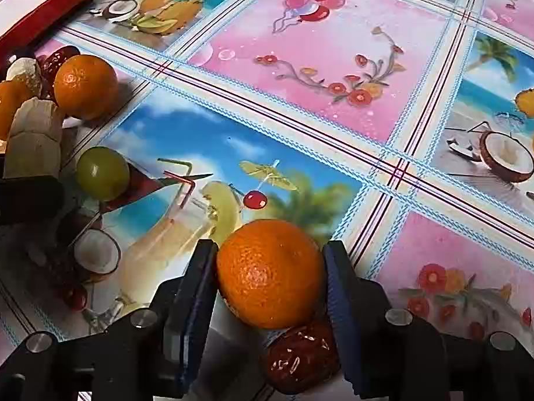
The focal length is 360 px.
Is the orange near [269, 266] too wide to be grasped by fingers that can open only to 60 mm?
No.
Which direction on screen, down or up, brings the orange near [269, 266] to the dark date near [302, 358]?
Down.
